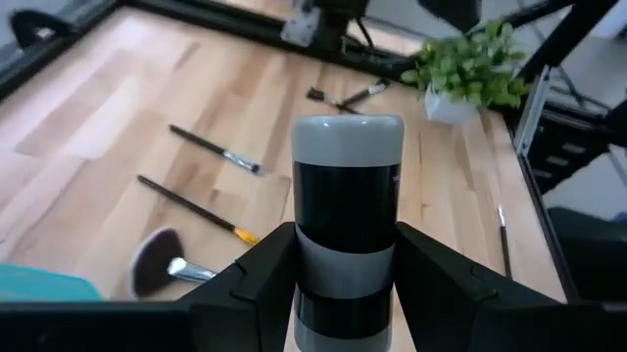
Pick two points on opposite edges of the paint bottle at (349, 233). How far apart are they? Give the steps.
Real size ≈ 3.0 cm
Opposite edges: (295, 233), (396, 233)
Size in the image = 396 - 295 = 101 px
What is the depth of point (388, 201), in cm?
8.9
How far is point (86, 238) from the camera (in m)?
0.31
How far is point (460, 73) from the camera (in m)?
0.45
